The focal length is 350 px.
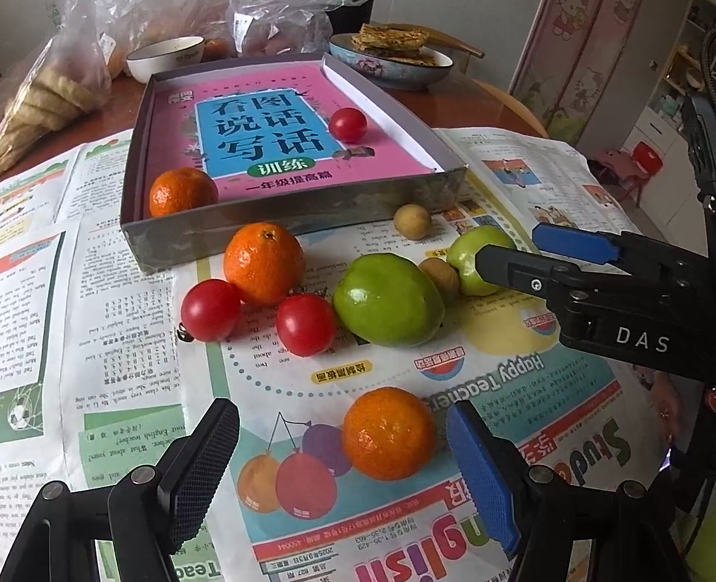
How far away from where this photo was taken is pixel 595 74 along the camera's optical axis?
55.81 inches

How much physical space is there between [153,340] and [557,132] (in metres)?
2.362

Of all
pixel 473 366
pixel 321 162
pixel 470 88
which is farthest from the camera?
pixel 470 88

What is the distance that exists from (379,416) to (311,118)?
11.02 inches

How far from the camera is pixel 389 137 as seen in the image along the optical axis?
0.295m

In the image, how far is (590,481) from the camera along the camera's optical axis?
13.9cm

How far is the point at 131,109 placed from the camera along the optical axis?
321 millimetres

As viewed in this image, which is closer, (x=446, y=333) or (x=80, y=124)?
(x=446, y=333)

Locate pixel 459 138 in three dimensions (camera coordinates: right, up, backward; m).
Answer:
(0.113, 0.169, -0.345)

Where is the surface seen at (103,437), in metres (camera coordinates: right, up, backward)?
(-0.121, -0.068, -0.121)

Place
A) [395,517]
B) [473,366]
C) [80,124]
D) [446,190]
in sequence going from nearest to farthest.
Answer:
[395,517]
[473,366]
[446,190]
[80,124]

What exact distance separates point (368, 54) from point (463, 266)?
0.364m

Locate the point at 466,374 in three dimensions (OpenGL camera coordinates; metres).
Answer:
(0.058, -0.043, -0.174)

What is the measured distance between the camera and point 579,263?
25.7 cm

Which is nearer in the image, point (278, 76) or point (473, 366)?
point (473, 366)

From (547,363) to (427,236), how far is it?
4.60 inches

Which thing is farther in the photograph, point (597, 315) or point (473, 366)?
point (473, 366)

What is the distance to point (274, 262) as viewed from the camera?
157 millimetres

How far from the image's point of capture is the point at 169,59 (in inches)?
12.48

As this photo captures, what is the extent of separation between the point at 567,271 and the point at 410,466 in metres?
0.099

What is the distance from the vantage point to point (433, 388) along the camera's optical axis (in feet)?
0.545

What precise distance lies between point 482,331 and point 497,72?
1.677 m

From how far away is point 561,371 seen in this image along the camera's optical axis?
0.599 ft
